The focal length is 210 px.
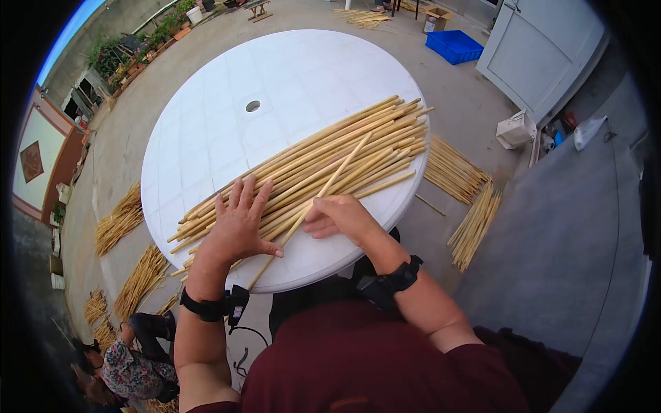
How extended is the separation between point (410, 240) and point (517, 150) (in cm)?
127.2

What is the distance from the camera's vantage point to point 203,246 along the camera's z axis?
249 mm

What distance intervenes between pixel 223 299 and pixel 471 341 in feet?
1.211

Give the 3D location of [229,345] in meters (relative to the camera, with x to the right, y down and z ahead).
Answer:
(-0.636, 0.839, 0.949)

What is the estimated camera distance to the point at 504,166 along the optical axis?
4.099 feet

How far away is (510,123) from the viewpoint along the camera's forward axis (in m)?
1.117

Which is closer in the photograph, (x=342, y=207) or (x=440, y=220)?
(x=342, y=207)

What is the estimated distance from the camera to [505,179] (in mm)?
1210

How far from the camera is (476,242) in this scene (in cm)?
107.4

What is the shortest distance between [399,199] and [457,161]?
1096 millimetres

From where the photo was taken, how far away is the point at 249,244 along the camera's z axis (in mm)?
295

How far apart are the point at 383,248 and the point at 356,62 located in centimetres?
53.1

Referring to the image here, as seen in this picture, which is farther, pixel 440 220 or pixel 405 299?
pixel 440 220

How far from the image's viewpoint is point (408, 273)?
0.296 meters

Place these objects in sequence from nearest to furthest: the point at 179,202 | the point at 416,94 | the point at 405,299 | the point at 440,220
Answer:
the point at 405,299
the point at 179,202
the point at 416,94
the point at 440,220

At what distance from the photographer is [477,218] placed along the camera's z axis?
3.632 feet

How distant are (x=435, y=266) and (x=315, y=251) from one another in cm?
94.5

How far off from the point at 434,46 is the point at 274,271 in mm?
2454

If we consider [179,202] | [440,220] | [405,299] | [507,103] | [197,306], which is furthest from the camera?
[507,103]

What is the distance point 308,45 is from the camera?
559 mm

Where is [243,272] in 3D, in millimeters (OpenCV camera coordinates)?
(-183, 132, 378)

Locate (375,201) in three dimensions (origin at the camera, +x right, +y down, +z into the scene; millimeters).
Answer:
(77, -10, 400)
